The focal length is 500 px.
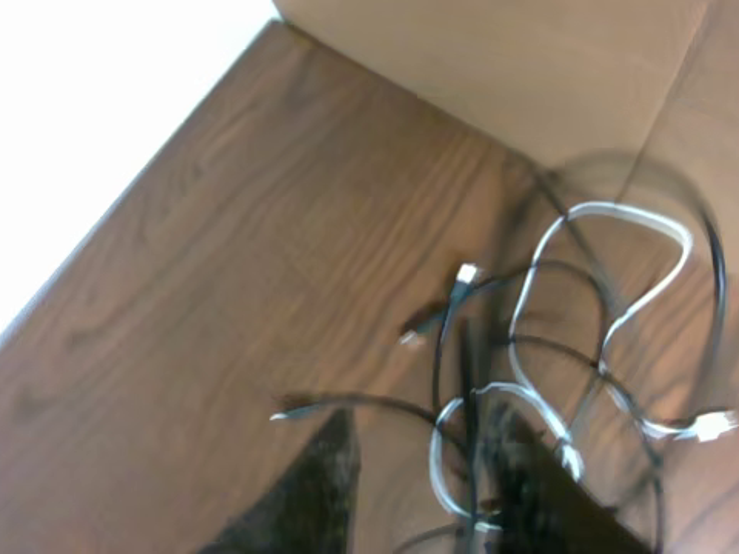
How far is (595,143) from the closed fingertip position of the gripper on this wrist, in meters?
0.318

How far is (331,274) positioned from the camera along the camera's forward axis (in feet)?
1.522

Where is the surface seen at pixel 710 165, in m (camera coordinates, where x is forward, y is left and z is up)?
(0.276, -0.201, 0.066)

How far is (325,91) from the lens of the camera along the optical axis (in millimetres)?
521

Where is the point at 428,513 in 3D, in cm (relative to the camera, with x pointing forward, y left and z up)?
(38.6, -4.7, -18.4)

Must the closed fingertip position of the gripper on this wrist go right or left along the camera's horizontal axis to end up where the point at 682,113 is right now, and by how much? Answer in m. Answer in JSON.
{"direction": "right", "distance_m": 0.161}

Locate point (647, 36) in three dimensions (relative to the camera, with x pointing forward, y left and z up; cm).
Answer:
(22.7, -13.3, 11.6)

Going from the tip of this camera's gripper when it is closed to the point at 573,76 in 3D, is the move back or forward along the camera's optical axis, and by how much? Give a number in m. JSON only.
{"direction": "forward", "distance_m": 0.199}

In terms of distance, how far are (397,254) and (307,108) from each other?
0.628 ft

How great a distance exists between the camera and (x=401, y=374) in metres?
0.421

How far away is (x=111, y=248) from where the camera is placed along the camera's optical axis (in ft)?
1.767

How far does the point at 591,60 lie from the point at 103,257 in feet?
1.608

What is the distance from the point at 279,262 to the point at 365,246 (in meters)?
0.085

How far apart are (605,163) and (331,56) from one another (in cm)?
31.4

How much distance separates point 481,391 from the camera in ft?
1.307

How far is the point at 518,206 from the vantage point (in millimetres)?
431

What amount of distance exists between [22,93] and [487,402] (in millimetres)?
448

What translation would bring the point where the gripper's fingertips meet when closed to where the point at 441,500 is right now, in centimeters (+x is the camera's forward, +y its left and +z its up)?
(29.1, -4.8, -14.0)

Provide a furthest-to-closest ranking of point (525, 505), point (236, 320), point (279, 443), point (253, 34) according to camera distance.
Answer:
point (253, 34) → point (236, 320) → point (279, 443) → point (525, 505)

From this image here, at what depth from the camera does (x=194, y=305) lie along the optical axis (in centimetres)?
49.4

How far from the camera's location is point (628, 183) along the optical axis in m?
0.359

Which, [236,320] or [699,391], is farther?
[236,320]

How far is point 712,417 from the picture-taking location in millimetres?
347

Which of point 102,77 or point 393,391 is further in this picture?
point 102,77

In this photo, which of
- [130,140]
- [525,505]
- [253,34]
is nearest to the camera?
[525,505]

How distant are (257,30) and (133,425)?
0.424 metres

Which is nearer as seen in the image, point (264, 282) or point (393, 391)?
point (393, 391)
